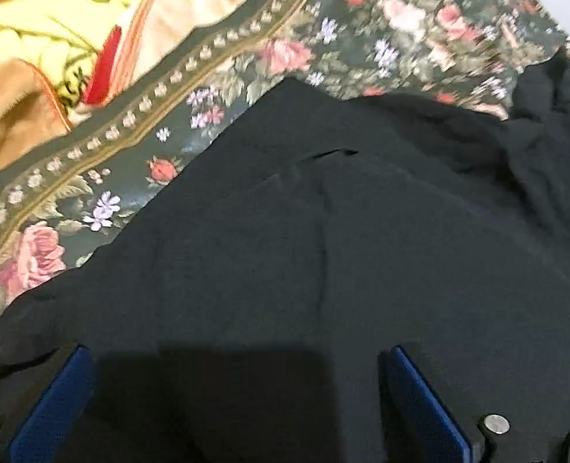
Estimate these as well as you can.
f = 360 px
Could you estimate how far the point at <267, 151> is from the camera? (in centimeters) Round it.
About 21cm from the camera.
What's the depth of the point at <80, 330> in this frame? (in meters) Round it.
I'd estimate 0.15m.
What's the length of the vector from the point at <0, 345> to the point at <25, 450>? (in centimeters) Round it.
It's about 13cm.
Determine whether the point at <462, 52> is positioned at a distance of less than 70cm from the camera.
yep
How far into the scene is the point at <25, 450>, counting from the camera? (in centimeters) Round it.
About 6cm from the camera.
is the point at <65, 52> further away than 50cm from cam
nope
